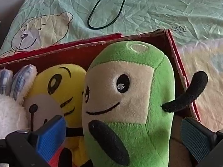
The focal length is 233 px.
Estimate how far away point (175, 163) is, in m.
0.171
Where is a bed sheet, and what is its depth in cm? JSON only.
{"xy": [218, 22], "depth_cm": 42.1}
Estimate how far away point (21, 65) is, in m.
0.254
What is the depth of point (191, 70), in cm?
36.3
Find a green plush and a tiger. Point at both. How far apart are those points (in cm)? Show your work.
Green plush: at (134, 97), depth ≈ 15.3 cm
Tiger: at (59, 85), depth ≈ 20.9 cm
Gap across the image ≈ 6.7 cm
Depth gap = 20.9 − 15.3 = 5.6 cm
Straight-line distance = √(gap across the image² + depth gap²) = √(6.7² + 5.6²) = 8.7 cm
